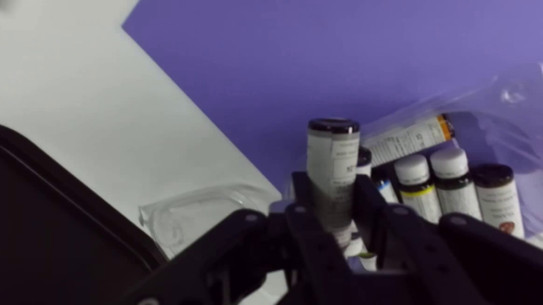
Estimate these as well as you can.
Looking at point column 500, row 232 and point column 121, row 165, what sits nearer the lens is point column 500, row 232.
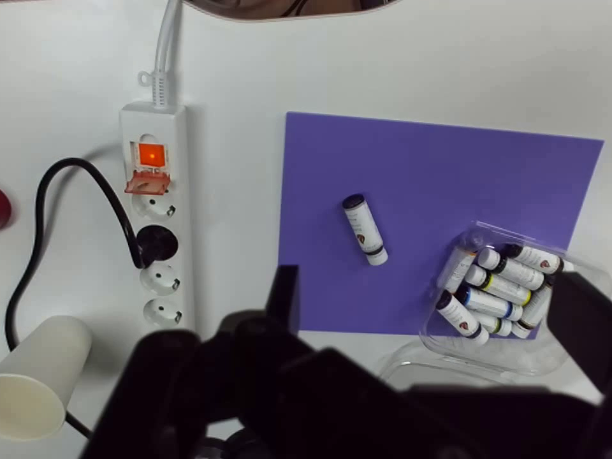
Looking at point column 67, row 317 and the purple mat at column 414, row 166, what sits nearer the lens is the purple mat at column 414, row 166.
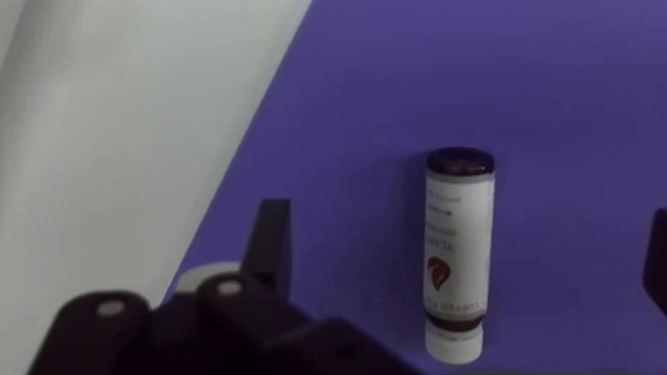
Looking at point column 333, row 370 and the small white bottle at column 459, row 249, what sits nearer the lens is point column 333, row 370.
